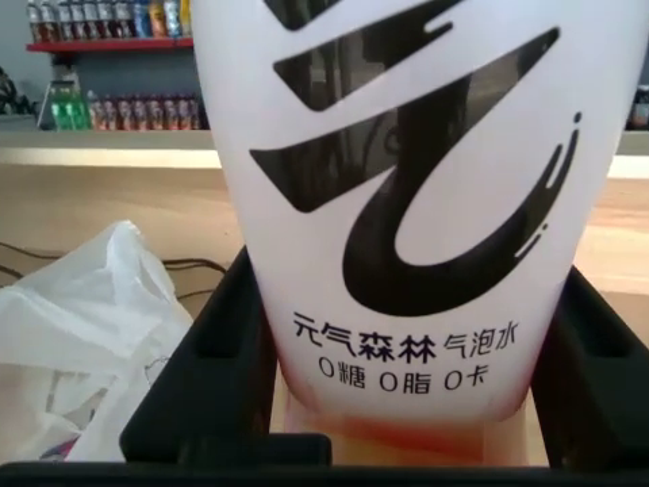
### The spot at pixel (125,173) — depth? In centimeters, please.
roughly 60.1 centimeters

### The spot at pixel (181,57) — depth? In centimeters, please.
roughly 214.9 centimeters

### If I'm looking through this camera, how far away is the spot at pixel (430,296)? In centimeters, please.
roughly 6.7 centimeters

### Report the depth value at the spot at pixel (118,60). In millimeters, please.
roughly 2224 millimeters

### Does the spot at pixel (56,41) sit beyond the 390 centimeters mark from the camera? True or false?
false

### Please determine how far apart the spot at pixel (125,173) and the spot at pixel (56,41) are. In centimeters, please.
roughly 177.2 centimeters

